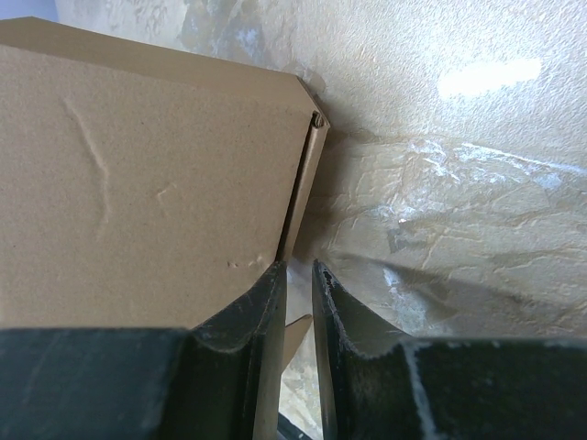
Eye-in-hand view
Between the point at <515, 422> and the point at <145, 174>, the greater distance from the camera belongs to the point at <145, 174>.
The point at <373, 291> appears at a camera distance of 15.9 cm.
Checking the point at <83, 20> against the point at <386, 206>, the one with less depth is the point at <386, 206>.
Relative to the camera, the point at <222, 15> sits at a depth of 21.0 cm.
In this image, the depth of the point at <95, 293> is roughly 14.1 cm.
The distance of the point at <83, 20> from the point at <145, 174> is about 48.6 cm.
